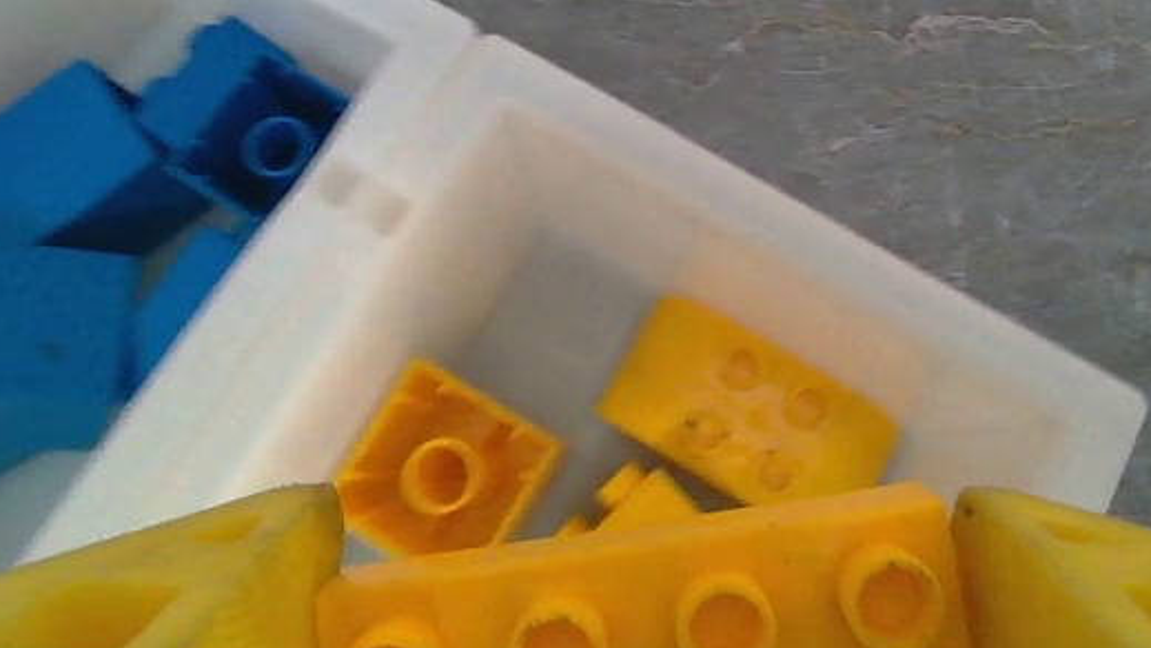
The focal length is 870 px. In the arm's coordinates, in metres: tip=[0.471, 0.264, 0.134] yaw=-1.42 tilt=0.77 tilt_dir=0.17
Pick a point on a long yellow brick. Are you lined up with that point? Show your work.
Long yellow brick: pixel (644, 622)
Where the gripper would land if it went straight down: (651, 529)
Error right in the image ≈ 0.000 m
Error up in the image ≈ -0.008 m
Image right, in the arm's axes = (cos(yaw), sin(yaw)) = (cos(-1.42), sin(-1.42)) = (0.150, -0.989)
Image up, in the arm's axes = (-sin(yaw), cos(yaw)) = (0.989, 0.150)
Move = error right · image right + error up · image up = 0.000 · (0.150, -0.989) + (-0.008) · (0.989, 0.150) = (-0.008, -0.001) m
Goal = tip + move = (0.471, 0.264) + (-0.008, -0.001) = (0.463, 0.263) m
Length of the move = √((-0.008)² + (-0.001)²) = 0.008 m
Lined up (within 0.02 m)? 0.008 < 0.02, so yes
